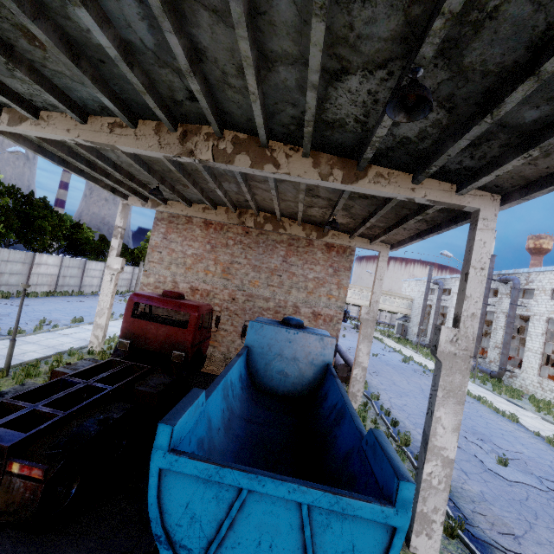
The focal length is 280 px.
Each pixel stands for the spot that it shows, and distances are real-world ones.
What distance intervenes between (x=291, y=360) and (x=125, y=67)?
7.89 metres

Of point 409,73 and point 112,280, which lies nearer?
point 409,73

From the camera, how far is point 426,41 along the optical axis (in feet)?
10.0

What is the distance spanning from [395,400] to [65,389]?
15.4 m

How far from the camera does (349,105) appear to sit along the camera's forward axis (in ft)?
15.6

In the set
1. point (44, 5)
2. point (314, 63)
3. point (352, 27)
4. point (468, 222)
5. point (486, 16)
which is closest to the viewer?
point (486, 16)

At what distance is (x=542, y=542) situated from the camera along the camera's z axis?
6980mm

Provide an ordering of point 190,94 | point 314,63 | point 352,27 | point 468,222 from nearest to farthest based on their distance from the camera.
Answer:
point 352,27 → point 314,63 → point 190,94 → point 468,222

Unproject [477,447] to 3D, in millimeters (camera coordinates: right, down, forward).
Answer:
(8410, 7175, 11625)

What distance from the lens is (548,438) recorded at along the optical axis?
13727mm

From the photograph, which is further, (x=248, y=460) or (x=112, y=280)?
(x=112, y=280)

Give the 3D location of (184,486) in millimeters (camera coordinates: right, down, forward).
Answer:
(-1023, 2330, 3074)

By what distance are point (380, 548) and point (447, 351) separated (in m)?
4.29

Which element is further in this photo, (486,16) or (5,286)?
(5,286)

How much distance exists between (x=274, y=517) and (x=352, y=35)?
5.78 metres

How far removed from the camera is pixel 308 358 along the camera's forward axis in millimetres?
8617

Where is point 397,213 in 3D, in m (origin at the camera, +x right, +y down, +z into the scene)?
(3.95, -2.08, 9.05)

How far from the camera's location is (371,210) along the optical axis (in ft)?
31.1

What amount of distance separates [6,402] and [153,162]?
751 cm

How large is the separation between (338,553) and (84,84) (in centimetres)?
876

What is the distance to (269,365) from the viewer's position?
859cm

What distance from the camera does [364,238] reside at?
1346cm

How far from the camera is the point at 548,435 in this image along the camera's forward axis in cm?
1375
